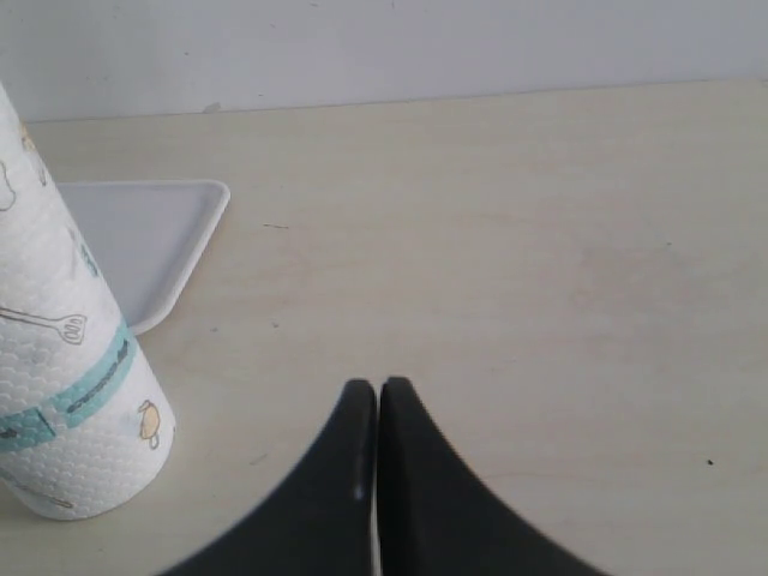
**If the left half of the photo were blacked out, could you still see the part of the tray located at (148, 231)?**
No.

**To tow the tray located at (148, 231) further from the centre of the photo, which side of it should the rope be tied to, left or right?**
Left.

